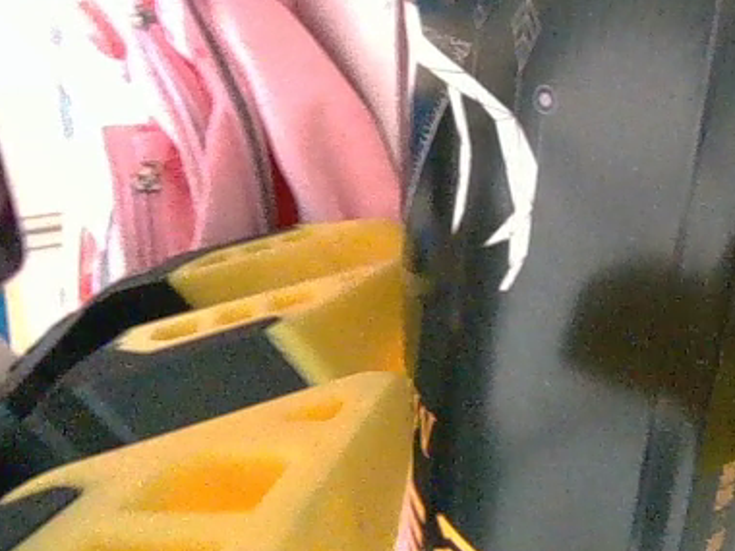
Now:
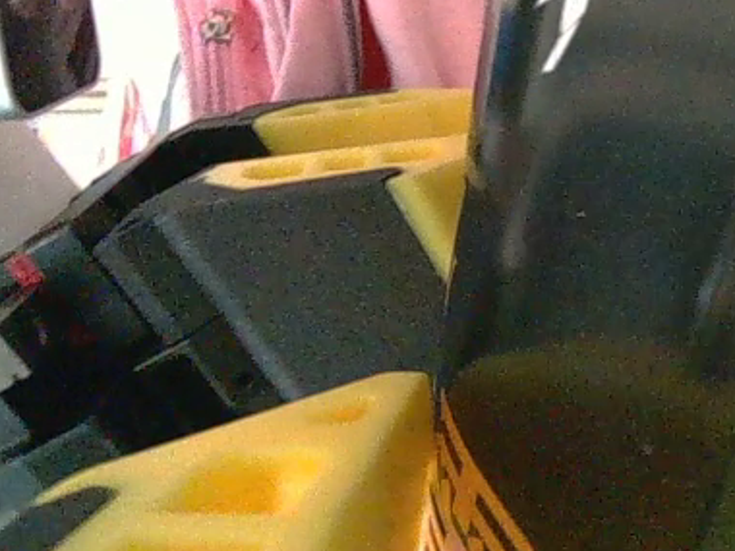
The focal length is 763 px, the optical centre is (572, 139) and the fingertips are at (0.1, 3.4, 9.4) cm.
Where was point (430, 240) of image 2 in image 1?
[311, 375]
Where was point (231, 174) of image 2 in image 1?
[141, 339]
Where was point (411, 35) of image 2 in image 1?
[313, 174]
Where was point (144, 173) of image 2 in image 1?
[71, 340]
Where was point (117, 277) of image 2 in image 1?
[45, 441]
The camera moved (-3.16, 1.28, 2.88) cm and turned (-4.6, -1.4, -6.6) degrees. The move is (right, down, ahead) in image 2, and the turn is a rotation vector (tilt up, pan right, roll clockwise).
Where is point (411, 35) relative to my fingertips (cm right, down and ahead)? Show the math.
In image 1: (313, 174)
Lens distortion: small
With the camera's turn undone = (313, 174) rotated by (4.6, 1.4, 6.6) degrees = (335, 84)
Parallax in x = 335 - 411 = -76 px
Pixels from centre = 335 - 572 = -237 px
Depth = (focal length · move right - pixels from centre · move ahead) / parallax = (763 · (-3.16) - (-237) · 2.88) / (-76) = (-2411.08 - (-682.56)) / (-76) = -1728.52 / (-76) = 22.7 cm
Right of the camera = (x - centre x) · depth / focal length = (411 - 572) · 22.7 / 763 = -4.8 cm
Down from the camera = (y - centre y) · depth / focal length = (35 - 139) · 22.7 / 763 = -3.1 cm
From the fingertips = (right, down, depth) - fingertips = (-4.8, -3.1, 22.7) - (0.1, 3.4, 9.4) = (-4.9, -6.5, 13.3) cm
Between the fingers? no
